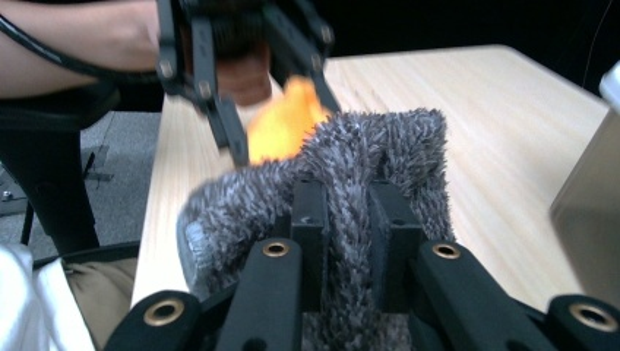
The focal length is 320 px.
> Check which of the surface at (554, 179) and the surface at (578, 120) is farther from the camera.
surface at (578, 120)
> distance camera the surface at (113, 168)
Report lengths in cm.
128.9
> the depth at the surface at (493, 59) in cm?
55.6
> Distance of the surface at (554, 179) relative to the surface at (578, 120) in cm?
14.9
